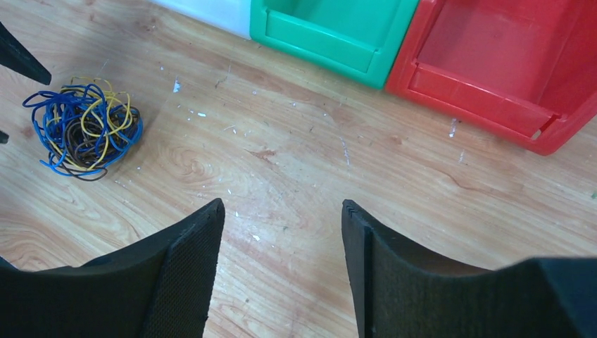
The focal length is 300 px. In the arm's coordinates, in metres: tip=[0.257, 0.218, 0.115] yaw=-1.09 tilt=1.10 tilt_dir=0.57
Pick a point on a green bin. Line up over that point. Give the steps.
Green bin: pixel (351, 52)
Where the gripper would land: (310, 219)
Error right in the image ≈ 0.037 m
Error up in the image ≈ 0.119 m
Image right, in the arm's axes = (cos(yaw), sin(yaw)) = (cos(-1.09), sin(-1.09)) = (0.462, -0.887)
Image up, in the arm's axes = (-sin(yaw), cos(yaw)) = (0.887, 0.462)
Move = error right × image right + error up × image up = 0.037 × (0.462, -0.887) + 0.119 × (0.887, 0.462) = (0.123, 0.022) m
New position = tip + move = (0.257, 0.218) + (0.123, 0.022) = (0.380, 0.240) m
Distance to move = √(0.123² + 0.022²) = 0.125 m
Lined up before moving (within 0.02 m)? 0.125 ≥ 0.02, so no
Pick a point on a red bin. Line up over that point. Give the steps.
Red bin: pixel (496, 63)
Where the gripper would land: (310, 219)
Error right in the image ≈ 0.155 m
Error up in the image ≈ 0.123 m
Image right, in the arm's axes = (cos(yaw), sin(yaw)) = (cos(-1.09), sin(-1.09)) = (0.462, -0.887)
Image up, in the arm's axes = (-sin(yaw), cos(yaw)) = (0.887, 0.462)
Move = error right × image right + error up × image up = 0.155 × (0.462, -0.887) + 0.123 × (0.887, 0.462) = (0.181, -0.081) m
New position = tip + move = (0.257, 0.218) + (0.181, -0.081) = (0.438, 0.137) m
Distance to move = √(0.181² + (-0.081)²) = 0.198 m
Lined up before moving (within 0.02 m)? 0.198 ≥ 0.02, so no
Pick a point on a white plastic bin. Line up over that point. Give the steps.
White plastic bin: pixel (224, 14)
Where the gripper would land: (310, 219)
Error right in the image ≈ -0.067 m
Error up in the image ≈ 0.170 m
Image right, in the arm's axes = (cos(yaw), sin(yaw)) = (cos(-1.09), sin(-1.09)) = (0.462, -0.887)
Image up, in the arm's axes = (-sin(yaw), cos(yaw)) = (0.887, 0.462)
Move = error right × image right + error up × image up = -0.067 × (0.462, -0.887) + 0.170 × (0.887, 0.462) = (0.120, 0.138) m
New position = tip + move = (0.257, 0.218) + (0.120, 0.138) = (0.377, 0.356) m
Distance to move = √(0.120² + 0.138²) = 0.183 m
Lined up before moving (within 0.02 m)? 0.183 ≥ 0.02, so no
